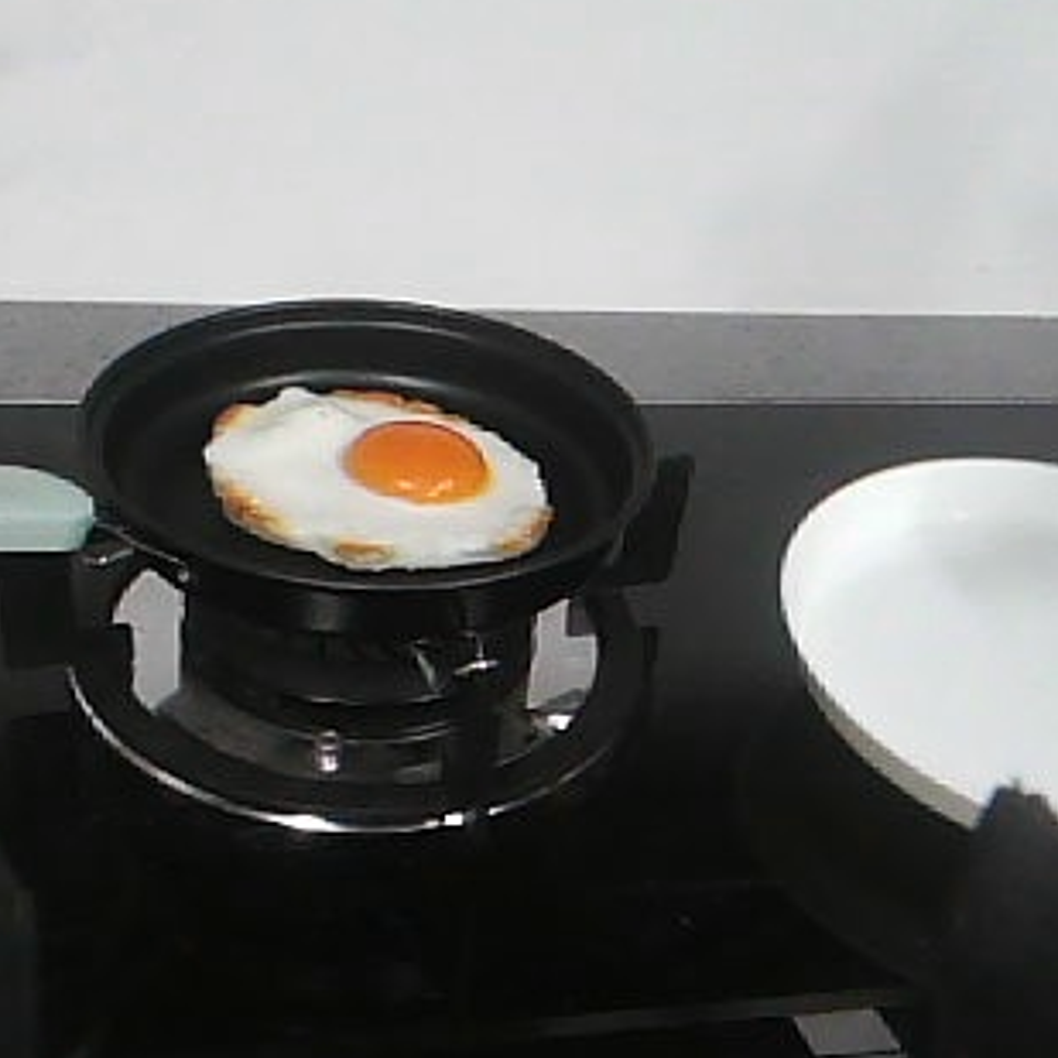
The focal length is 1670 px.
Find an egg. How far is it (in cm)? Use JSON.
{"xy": [374, 481], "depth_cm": 48.1}
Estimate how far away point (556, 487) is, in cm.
50.1
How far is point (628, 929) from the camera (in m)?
0.445
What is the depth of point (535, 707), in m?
0.507
